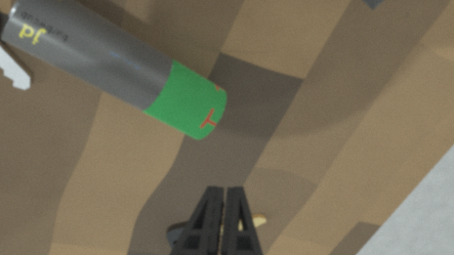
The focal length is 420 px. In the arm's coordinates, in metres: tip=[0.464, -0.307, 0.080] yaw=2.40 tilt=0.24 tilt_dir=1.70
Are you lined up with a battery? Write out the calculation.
Battery: pixel (113, 60)
Going straight down, the gripper lands at: (210, 98)
Error right in the picture ≈ -0.030 m
Error up in the picture ≈ 0.030 m
Picture right, in the arm's axes = (cos(yaw), sin(yaw)) = (cos(2.40), sin(2.40)) = (-0.737, 0.675)
Picture up, in the arm's axes = (-sin(yaw), cos(yaw)) = (-0.675, -0.737)
Move = error right × picture right + error up × picture up = -0.030 × (-0.737, 0.675) + 0.030 × (-0.675, -0.737) = (0.002, -0.042) m
Goal = tip + move = (0.464, -0.307) + (0.002, -0.042) = (0.466, -0.349) m
Distance to move = √(0.002² + (-0.042)²) = 0.042 m
Lined up (within 0.02 m)? 0.042 ≥ 0.02, so no
